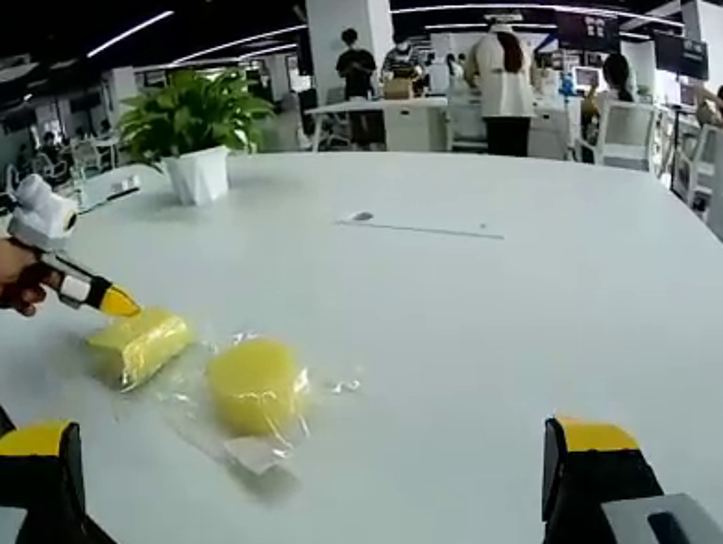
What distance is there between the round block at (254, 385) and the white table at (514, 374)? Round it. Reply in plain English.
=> 22 centimetres
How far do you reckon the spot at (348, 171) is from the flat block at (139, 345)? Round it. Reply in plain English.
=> roughly 78 centimetres
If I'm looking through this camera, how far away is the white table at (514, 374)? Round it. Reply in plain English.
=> The depth is 32 centimetres.
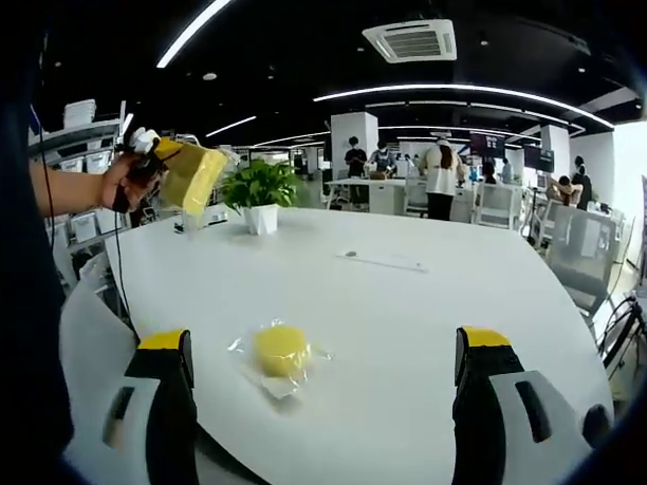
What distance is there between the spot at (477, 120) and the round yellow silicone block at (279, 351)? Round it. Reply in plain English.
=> 752 centimetres
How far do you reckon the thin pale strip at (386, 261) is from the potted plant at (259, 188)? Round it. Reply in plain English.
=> roughly 53 centimetres
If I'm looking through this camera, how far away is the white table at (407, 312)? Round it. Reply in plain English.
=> The depth is 40 centimetres.
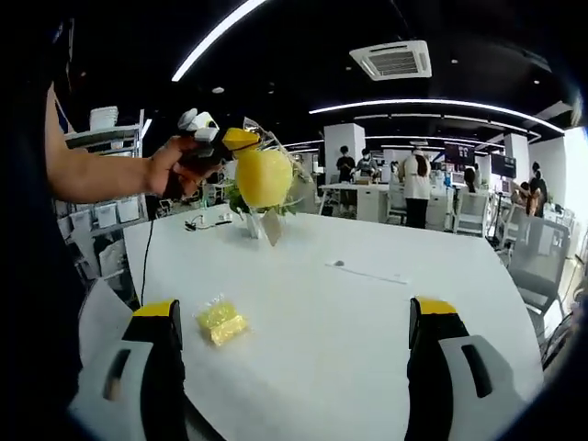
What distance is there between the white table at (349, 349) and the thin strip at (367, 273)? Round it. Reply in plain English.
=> 31 centimetres
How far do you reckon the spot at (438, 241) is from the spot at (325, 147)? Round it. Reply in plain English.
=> roughly 586 centimetres
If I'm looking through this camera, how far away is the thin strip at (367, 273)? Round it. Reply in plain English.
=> The depth is 58 centimetres.
